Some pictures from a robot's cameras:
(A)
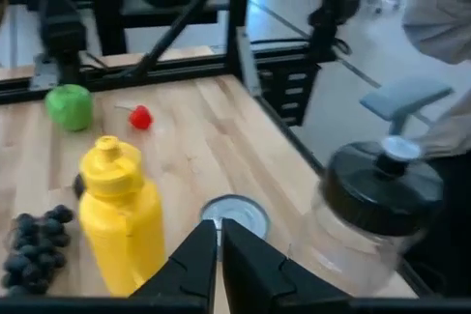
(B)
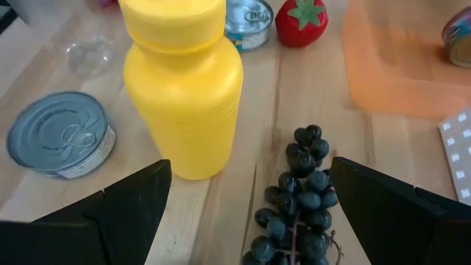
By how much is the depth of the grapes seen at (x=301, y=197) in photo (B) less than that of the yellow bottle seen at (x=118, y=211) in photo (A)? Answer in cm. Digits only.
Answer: 4.8
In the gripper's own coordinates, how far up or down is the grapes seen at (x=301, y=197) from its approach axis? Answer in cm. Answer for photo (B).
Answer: 6.8 down
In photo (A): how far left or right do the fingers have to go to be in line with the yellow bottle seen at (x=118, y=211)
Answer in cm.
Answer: 6.8 to the left
